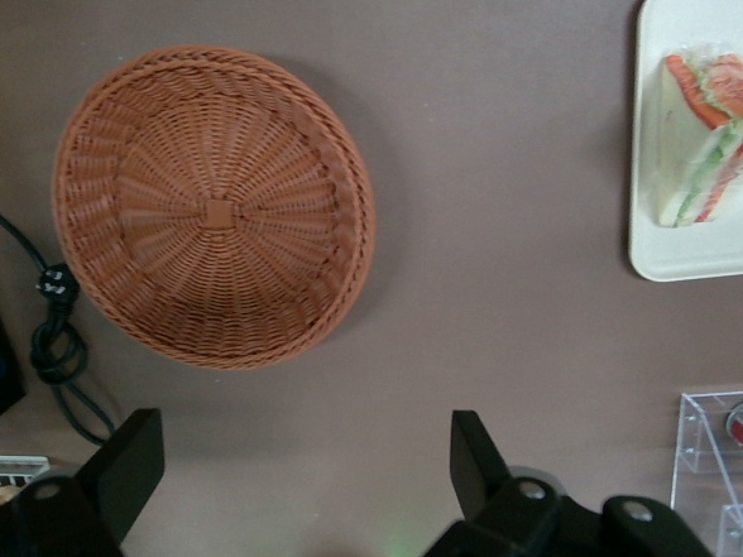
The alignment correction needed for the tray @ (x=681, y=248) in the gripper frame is 331 millimeters right and 14 millimeters up.
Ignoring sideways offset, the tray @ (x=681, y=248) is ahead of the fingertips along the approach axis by 303 millimeters.
